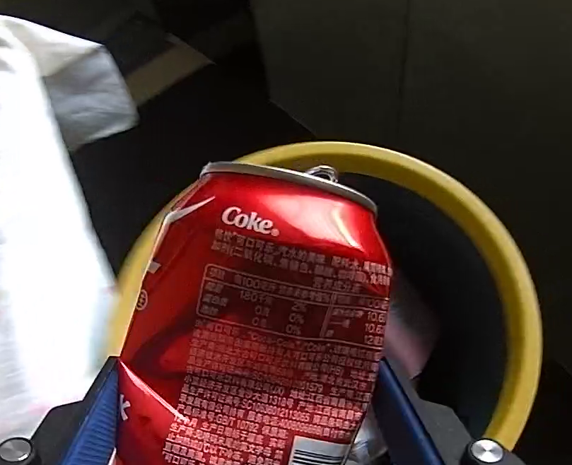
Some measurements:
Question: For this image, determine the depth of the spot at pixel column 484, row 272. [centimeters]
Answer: approximately 23.2 centimeters

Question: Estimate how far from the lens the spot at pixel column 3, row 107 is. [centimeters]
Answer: approximately 27.1 centimeters

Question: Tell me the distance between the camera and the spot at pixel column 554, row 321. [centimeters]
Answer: approximately 65.7 centimeters

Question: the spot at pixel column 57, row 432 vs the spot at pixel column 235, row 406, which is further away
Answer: the spot at pixel column 235, row 406

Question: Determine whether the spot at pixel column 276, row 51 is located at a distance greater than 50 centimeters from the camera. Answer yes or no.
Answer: yes

